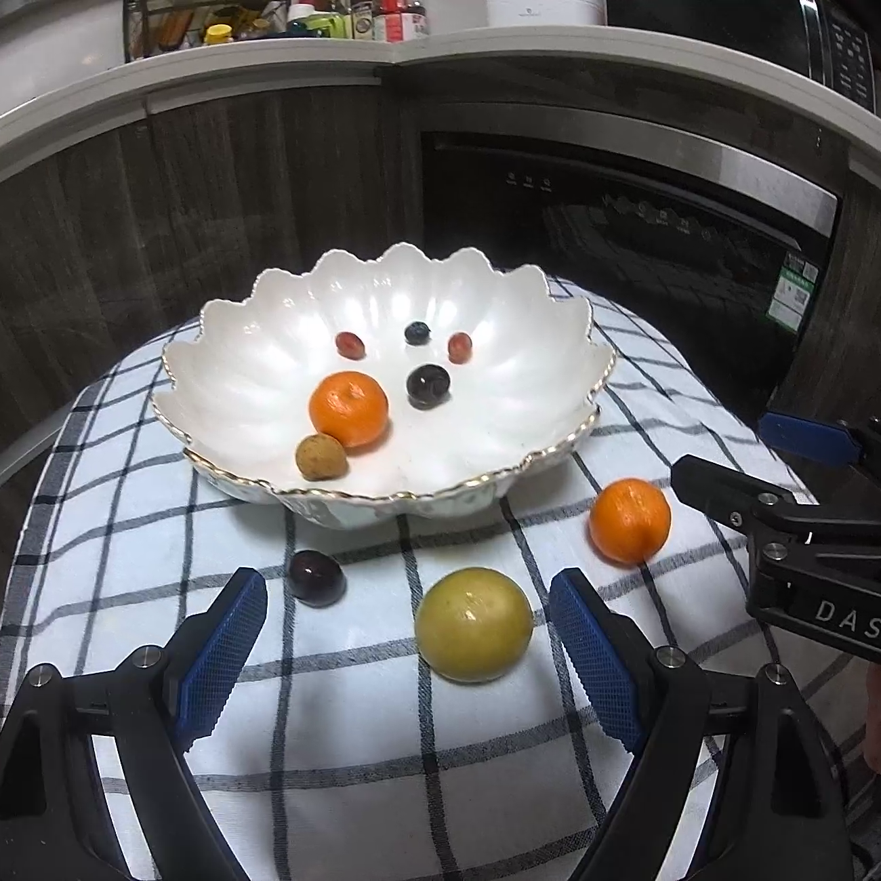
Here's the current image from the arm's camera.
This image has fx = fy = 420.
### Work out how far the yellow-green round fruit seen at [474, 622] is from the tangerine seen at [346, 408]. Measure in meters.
Somewhere around 0.139 m.

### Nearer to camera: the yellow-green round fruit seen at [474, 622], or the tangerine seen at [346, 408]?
The yellow-green round fruit is nearer the lens.

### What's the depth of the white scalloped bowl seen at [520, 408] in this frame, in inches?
Around 10.5 in.

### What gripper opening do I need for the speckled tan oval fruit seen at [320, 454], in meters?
Just about 0.027 m.

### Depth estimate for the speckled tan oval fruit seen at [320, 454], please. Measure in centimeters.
The speckled tan oval fruit seen at [320, 454] sits about 22.1 cm away.

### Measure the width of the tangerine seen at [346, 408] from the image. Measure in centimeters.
Something like 4.7 cm.

